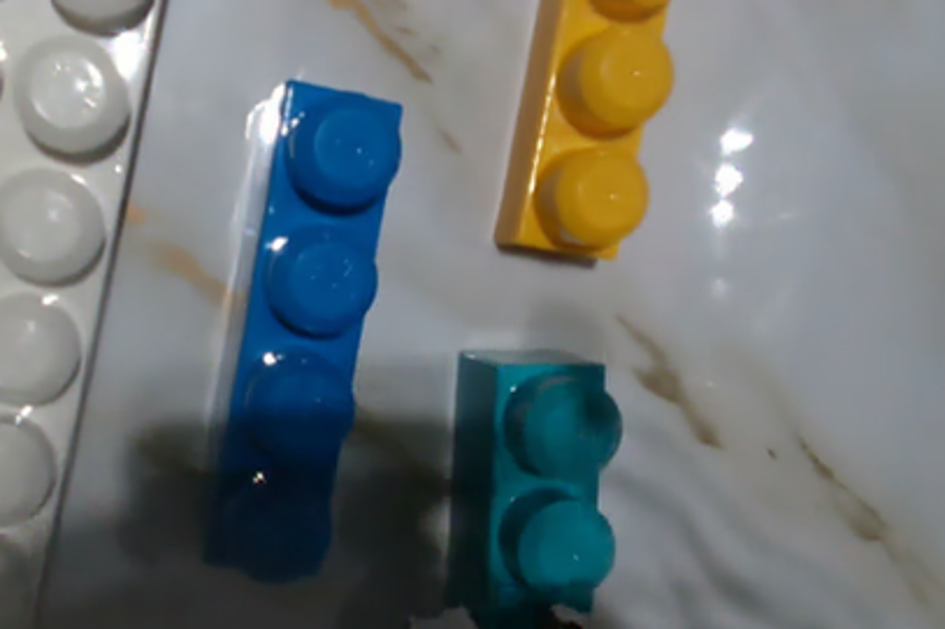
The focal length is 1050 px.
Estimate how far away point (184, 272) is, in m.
0.301
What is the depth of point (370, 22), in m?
0.300
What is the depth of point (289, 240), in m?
0.260
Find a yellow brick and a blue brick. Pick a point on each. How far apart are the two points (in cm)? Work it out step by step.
Yellow brick: pixel (597, 89), depth: about 27.9 cm
Blue brick: pixel (314, 286), depth: about 25.2 cm
Gap in the image plane: about 9.3 cm
Depth gap = 27.9 - 25.2 = 2.7 cm
Total distance = sqrt(gap in the image plane^2 + depth gap^2) = sqrt(9.3^2 + 2.7^2) = 9.7 cm
